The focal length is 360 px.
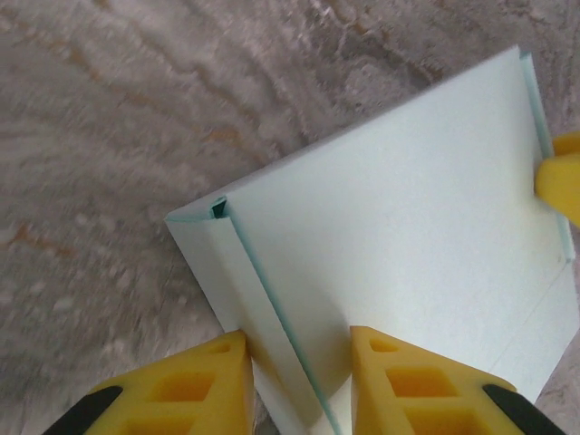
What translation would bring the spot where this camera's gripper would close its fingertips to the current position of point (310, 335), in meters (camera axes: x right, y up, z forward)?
(0.003, 0.006, -0.007)

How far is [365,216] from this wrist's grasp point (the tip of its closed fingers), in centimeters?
4.0

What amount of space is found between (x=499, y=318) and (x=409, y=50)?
124 mm

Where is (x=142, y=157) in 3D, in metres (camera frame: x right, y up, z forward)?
(-0.045, 0.018, 0.105)

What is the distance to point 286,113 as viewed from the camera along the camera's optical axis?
131 mm

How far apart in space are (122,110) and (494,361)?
0.155m

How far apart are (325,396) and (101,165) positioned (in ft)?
0.284

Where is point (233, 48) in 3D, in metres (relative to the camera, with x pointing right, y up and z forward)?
(-0.021, 0.057, 0.120)

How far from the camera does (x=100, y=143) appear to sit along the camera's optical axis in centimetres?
9.9

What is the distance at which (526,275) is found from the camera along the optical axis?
0.147 m

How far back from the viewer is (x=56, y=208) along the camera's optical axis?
0.093 metres

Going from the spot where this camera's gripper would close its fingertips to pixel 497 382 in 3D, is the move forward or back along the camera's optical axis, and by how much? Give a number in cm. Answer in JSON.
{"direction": "back", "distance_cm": 2.9}

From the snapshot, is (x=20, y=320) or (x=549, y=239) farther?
(x=549, y=239)

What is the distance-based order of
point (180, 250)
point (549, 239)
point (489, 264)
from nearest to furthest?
point (180, 250), point (489, 264), point (549, 239)

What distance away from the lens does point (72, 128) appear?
95 millimetres

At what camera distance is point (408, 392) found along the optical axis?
0.235 ft

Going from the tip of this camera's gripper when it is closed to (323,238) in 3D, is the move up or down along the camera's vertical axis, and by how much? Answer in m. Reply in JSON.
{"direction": "up", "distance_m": 0.030}

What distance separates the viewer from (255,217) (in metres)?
0.078

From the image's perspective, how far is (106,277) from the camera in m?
0.100

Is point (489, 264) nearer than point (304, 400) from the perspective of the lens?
No

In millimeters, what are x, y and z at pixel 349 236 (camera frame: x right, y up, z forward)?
(14, -5, 93)

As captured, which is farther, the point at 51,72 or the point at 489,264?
the point at 489,264

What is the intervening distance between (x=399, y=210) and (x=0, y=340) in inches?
4.32

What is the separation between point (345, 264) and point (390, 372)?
30 mm

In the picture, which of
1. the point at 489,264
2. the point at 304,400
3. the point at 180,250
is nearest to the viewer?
the point at 304,400

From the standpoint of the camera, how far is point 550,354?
16.0 cm

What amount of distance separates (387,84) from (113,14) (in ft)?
0.362
